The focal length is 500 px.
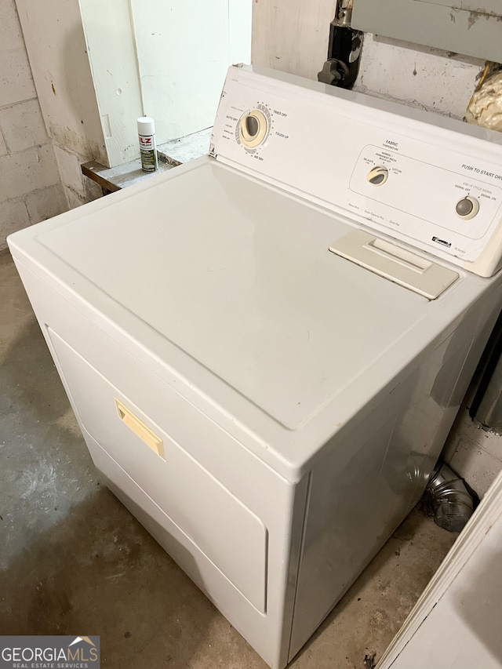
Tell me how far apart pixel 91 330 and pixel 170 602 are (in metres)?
0.79

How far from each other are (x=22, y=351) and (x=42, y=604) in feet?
3.00

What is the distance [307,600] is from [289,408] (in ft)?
1.69

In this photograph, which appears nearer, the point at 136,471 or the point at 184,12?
the point at 136,471

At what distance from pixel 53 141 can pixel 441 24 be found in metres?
1.75

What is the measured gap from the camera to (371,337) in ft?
2.22

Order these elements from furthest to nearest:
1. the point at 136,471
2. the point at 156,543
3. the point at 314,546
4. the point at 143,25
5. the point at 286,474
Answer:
1. the point at 143,25
2. the point at 156,543
3. the point at 136,471
4. the point at 314,546
5. the point at 286,474

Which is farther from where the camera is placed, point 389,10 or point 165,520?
point 165,520

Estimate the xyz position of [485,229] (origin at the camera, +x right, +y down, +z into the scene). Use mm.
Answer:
(368, -165, 782)

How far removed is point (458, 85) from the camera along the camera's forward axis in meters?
0.95

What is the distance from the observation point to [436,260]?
2.71 ft

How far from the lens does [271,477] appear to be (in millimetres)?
575

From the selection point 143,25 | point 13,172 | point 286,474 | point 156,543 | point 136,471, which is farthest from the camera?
point 13,172

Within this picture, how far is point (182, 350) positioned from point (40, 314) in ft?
1.47

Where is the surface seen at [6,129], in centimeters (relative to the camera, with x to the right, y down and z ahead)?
(-97, -82, 199)

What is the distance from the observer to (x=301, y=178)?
0.97 meters

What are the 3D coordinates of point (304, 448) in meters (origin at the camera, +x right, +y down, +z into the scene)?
(0.06, 0.12, 0.55)

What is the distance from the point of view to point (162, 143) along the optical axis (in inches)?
75.0

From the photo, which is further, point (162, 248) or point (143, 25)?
point (143, 25)

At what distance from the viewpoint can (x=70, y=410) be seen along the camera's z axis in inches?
64.3

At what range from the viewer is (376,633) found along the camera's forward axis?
1.18 meters

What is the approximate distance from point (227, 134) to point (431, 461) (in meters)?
0.88

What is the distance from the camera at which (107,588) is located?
1242 mm
